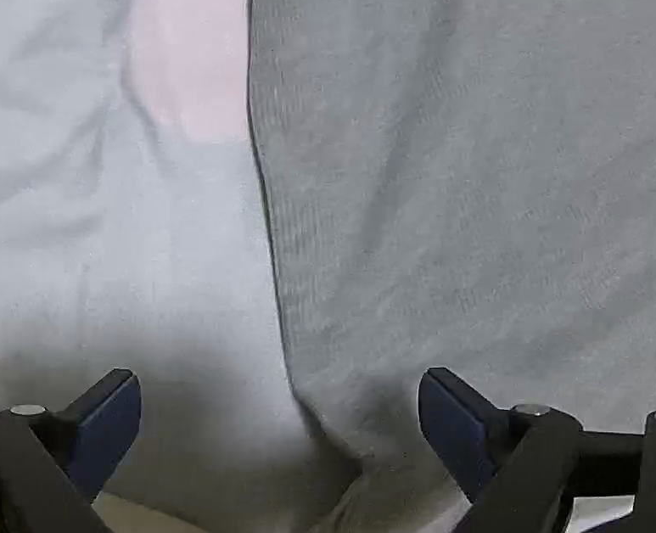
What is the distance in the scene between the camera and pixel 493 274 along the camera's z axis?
0.703ft

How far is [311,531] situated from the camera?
19.5 cm

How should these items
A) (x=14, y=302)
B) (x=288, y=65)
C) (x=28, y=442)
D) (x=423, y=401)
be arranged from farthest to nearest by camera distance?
(x=288, y=65)
(x=14, y=302)
(x=423, y=401)
(x=28, y=442)

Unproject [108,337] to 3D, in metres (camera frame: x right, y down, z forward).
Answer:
(-0.071, 0.024, 0.195)

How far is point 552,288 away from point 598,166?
5.5 cm

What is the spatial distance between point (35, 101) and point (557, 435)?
0.199 m

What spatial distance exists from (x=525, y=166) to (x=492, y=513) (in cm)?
17.4

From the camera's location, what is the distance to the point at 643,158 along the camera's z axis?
0.237 m

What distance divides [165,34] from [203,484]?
159 millimetres

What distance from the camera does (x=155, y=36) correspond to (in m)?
0.216

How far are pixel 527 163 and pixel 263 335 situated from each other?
115 mm

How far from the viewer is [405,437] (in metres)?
0.198

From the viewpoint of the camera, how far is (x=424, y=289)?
0.689ft

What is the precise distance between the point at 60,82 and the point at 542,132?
7.13 inches

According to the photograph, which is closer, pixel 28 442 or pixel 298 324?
pixel 28 442

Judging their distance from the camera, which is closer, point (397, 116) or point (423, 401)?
point (423, 401)

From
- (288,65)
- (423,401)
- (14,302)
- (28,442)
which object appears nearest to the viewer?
(28,442)

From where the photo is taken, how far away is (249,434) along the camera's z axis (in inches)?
7.79

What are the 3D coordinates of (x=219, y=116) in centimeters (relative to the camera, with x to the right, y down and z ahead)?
(-3.8, -5.2, 21.3)

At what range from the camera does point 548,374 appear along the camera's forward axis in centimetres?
21.3

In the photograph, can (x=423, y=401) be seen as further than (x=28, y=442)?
Yes

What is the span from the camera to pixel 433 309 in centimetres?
20.9

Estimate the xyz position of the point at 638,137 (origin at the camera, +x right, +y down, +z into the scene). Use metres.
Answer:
(0.131, -0.052, 0.238)
